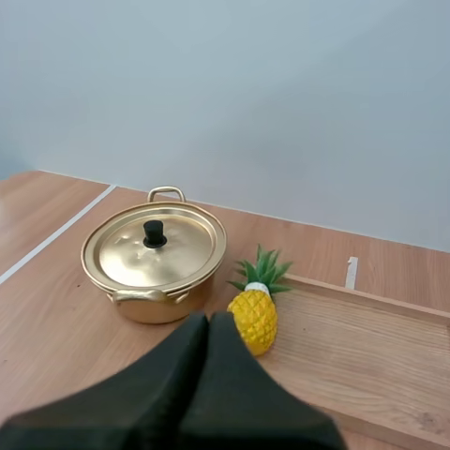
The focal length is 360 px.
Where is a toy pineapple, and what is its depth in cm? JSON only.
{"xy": [252, 308], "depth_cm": 36.7}
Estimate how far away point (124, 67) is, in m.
0.536
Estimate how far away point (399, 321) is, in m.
0.430
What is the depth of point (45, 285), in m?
0.478
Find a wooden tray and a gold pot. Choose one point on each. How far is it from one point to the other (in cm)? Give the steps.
Wooden tray: pixel (382, 363), depth ~ 38.5 cm
Gold pot: pixel (157, 253), depth ~ 41.7 cm
Gap across the image ~ 27.3 cm
Depth gap = 41.7 - 38.5 = 3.2 cm
Total distance = sqrt(gap across the image**2 + depth gap**2) = sqrt(27.3**2 + 3.2**2) = 27.5 cm
